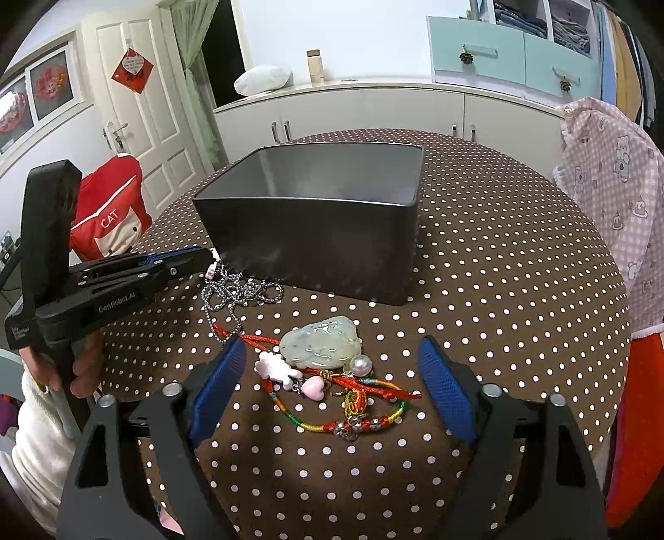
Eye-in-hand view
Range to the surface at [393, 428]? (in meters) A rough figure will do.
0.10 meters
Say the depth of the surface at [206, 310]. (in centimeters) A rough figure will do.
17 centimeters
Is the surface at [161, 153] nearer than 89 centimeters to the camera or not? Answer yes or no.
no
